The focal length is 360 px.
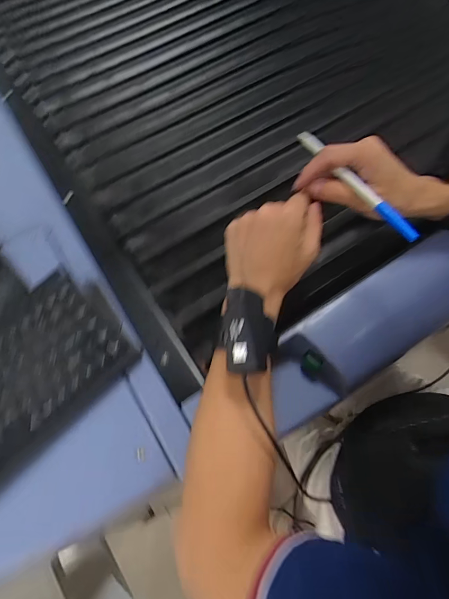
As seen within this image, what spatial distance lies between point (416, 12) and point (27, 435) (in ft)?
2.79

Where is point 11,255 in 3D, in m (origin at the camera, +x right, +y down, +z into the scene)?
(-0.274, -0.056, 0.468)

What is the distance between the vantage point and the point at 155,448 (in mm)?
350

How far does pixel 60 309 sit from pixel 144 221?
6.31 inches

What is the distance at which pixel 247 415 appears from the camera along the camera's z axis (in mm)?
316

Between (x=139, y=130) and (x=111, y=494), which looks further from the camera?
(x=139, y=130)

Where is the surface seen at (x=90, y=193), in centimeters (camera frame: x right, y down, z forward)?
(-18.8, -14.9, 51.1)

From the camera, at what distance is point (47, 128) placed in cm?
57.8

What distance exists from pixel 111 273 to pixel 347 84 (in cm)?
45.9

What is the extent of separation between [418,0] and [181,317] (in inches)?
27.60

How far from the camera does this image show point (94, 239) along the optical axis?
467 millimetres

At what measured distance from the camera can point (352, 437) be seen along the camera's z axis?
0.49 m

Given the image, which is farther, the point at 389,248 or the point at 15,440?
the point at 389,248

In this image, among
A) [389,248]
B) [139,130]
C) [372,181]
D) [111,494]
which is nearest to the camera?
[111,494]

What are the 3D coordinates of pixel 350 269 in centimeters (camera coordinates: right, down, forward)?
(14.8, -3.5, 43.0)

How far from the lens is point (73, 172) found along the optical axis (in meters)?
0.53

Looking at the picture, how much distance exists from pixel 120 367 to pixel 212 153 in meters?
0.35

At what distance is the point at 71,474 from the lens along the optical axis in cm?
33.5

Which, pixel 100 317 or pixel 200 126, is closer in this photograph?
pixel 100 317

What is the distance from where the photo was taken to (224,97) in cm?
58.1

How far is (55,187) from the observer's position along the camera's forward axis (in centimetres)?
51.3

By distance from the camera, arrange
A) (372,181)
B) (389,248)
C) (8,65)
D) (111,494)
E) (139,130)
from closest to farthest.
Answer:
(111,494)
(372,181)
(389,248)
(139,130)
(8,65)

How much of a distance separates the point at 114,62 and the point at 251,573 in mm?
749
